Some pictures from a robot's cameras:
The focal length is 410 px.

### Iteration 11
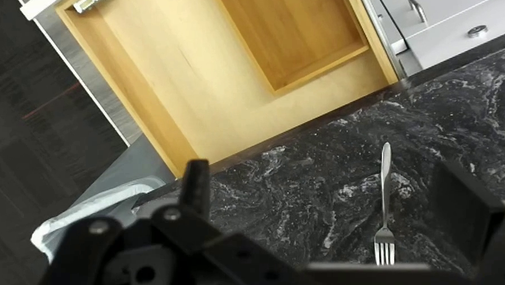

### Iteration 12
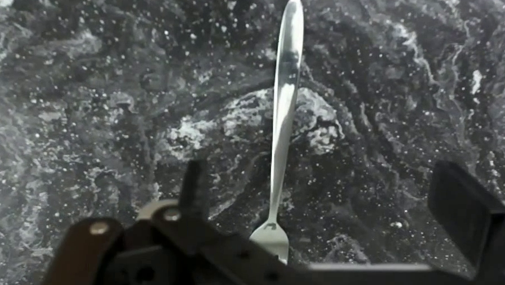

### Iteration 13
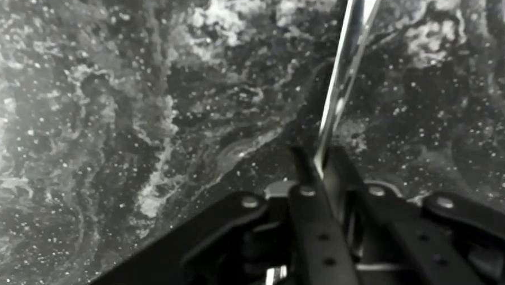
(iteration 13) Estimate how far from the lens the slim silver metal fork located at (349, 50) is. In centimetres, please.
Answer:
14.8 cm
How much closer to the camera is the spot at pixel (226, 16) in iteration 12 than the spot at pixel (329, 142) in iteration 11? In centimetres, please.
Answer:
34.0 cm
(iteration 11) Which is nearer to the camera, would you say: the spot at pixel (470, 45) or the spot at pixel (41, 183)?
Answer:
the spot at pixel (470, 45)
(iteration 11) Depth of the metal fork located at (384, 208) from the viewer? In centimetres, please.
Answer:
56.2 cm
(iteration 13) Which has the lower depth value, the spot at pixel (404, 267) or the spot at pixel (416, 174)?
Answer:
the spot at pixel (404, 267)
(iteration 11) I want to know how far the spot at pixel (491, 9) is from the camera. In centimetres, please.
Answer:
57.6 cm
